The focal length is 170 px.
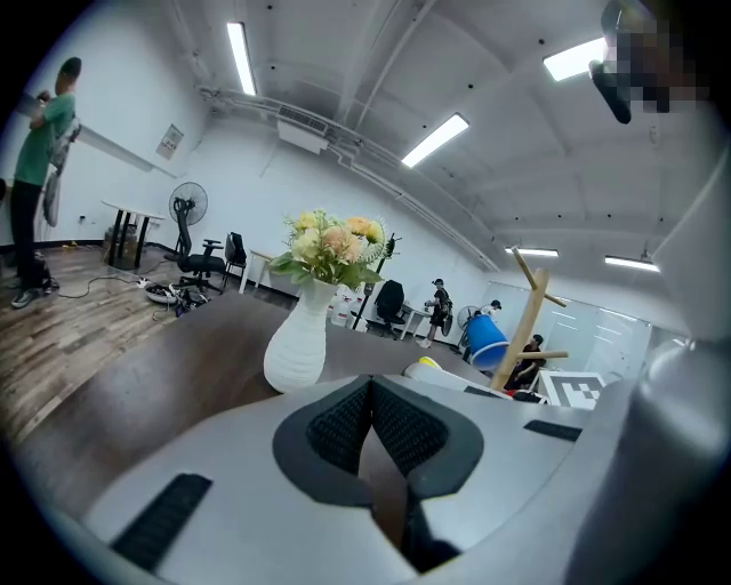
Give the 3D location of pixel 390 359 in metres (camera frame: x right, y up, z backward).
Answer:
(0.080, -0.236, -0.560)

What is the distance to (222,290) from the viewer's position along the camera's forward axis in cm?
191.6

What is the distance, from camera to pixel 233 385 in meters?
0.208

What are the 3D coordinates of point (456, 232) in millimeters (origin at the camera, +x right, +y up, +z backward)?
(1949, 1250, -3412)

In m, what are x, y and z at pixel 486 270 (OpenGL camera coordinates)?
(3.677, 0.608, -4.695)

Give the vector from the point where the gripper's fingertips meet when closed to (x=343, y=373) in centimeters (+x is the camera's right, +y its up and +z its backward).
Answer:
(-6.3, -14.3, -27.2)

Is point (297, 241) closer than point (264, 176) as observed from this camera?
Yes

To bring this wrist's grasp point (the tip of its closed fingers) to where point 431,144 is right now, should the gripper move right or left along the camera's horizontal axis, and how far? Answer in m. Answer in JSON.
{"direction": "right", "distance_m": 0.759}

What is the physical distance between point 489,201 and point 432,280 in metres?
2.273

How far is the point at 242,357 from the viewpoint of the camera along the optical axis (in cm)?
27.8

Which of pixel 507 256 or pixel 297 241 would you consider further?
pixel 507 256

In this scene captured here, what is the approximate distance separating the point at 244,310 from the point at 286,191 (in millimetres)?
3166

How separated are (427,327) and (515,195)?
351.2 cm

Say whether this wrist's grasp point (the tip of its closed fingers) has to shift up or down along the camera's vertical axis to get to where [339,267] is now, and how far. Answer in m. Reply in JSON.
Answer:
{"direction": "up", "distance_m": 0.083}

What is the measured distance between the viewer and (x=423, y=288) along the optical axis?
400.2cm

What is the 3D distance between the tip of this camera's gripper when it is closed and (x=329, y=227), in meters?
0.169

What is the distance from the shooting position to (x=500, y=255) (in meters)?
4.398

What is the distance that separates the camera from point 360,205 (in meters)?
3.228

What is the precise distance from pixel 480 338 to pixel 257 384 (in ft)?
1.183

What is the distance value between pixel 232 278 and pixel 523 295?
20.972ft

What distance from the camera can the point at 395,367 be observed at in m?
0.517

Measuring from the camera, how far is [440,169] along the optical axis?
2.968 meters

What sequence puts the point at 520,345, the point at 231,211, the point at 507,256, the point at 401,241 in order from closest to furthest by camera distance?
the point at 520,345
the point at 231,211
the point at 401,241
the point at 507,256

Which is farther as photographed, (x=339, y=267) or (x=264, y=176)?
(x=264, y=176)

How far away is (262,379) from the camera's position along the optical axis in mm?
251

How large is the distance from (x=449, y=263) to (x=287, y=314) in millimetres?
4395

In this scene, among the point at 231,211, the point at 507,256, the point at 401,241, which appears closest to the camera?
the point at 231,211
